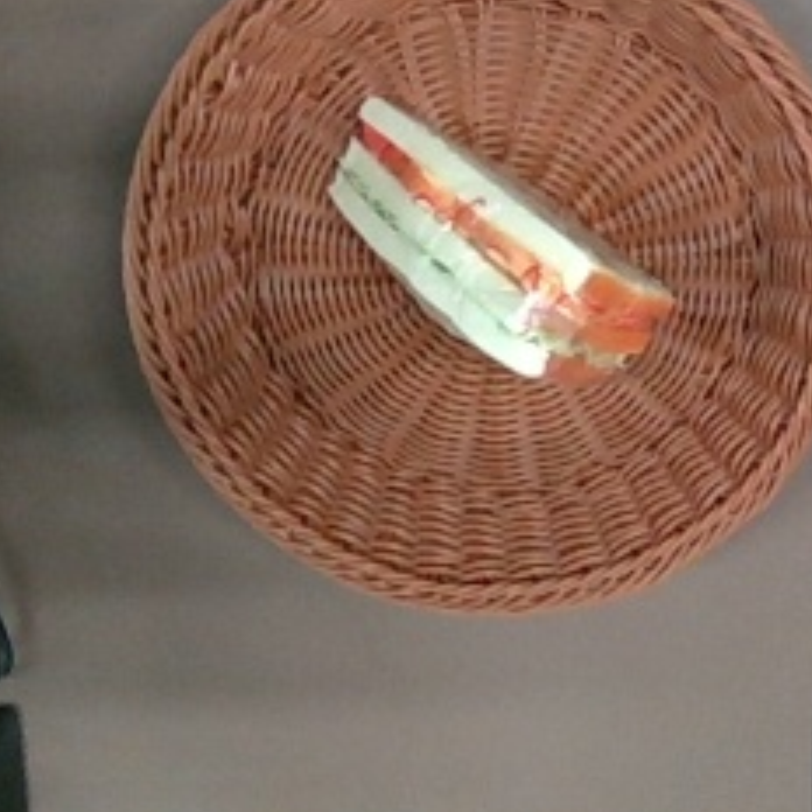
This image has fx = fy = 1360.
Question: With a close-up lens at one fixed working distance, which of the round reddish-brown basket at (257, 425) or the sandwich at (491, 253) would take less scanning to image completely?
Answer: the sandwich

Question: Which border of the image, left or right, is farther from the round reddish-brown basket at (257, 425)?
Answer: right

